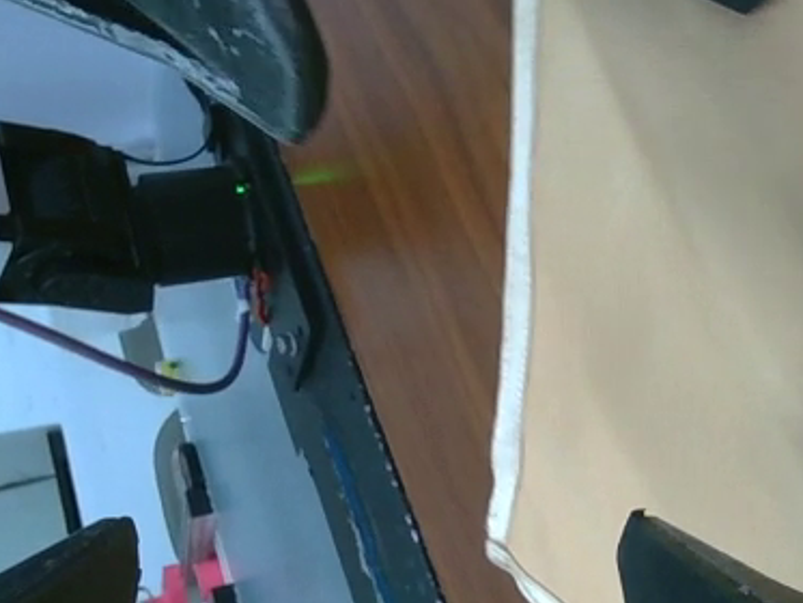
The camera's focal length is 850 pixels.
Q1. Is the cloth seen at x=782, y=328 less than 7 centimeters from where the fingers end?
Options: Yes | No
A1. No

